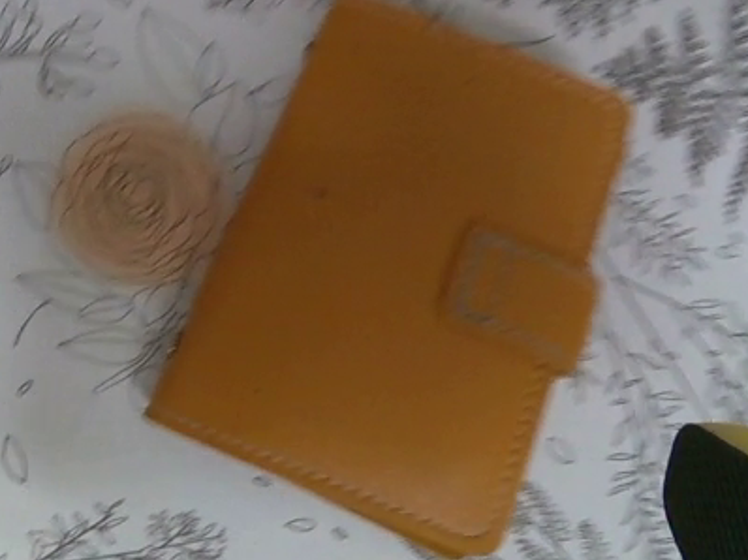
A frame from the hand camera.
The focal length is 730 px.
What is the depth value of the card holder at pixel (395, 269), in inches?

6.0 inches.

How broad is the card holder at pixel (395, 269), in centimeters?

7.7 centimeters.

